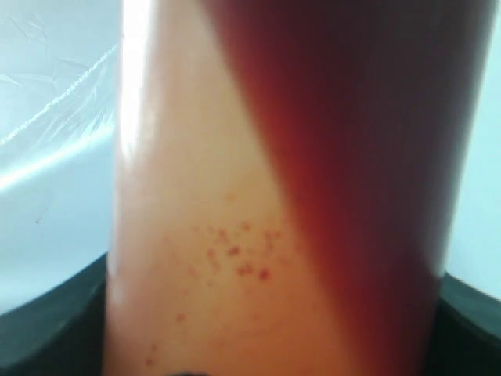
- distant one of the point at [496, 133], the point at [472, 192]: the point at [472, 192]
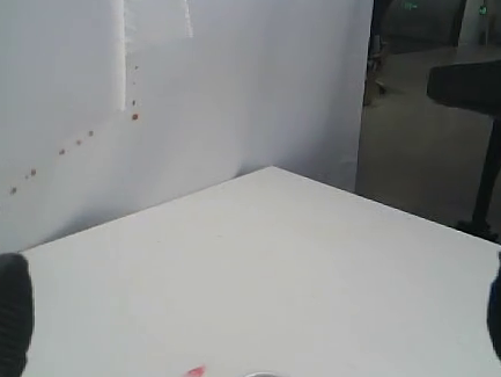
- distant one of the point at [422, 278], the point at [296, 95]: the point at [296, 95]
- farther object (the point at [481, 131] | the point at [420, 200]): the point at [481, 131]
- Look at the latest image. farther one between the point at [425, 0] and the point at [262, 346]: the point at [425, 0]
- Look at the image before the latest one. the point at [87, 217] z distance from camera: 0.511 meters
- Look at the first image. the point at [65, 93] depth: 0.567 meters
